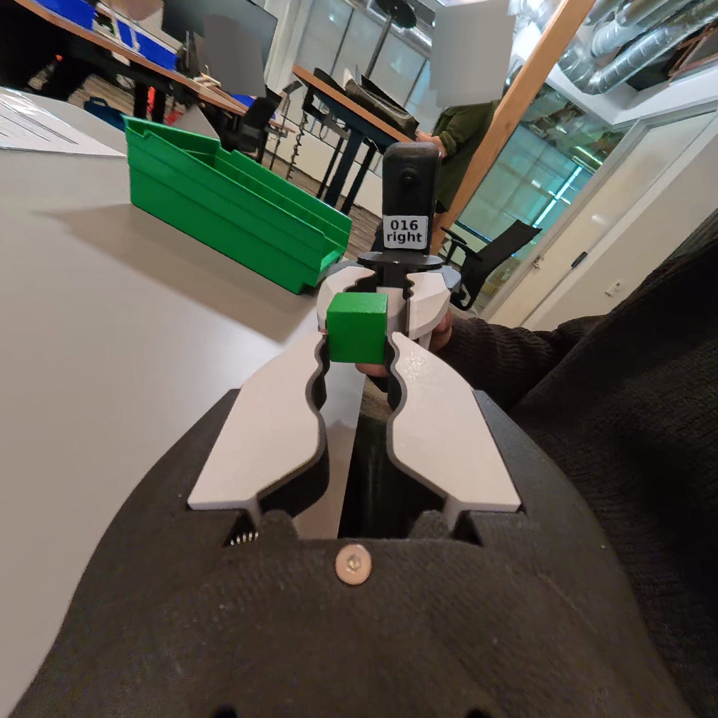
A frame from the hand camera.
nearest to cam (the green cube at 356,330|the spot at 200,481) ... the spot at 200,481
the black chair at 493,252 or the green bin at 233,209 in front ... the green bin
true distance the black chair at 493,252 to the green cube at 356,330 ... 213.0 centimetres
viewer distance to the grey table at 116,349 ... 23.5 centimetres
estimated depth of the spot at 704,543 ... 15.9 centimetres
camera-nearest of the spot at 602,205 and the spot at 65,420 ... the spot at 65,420
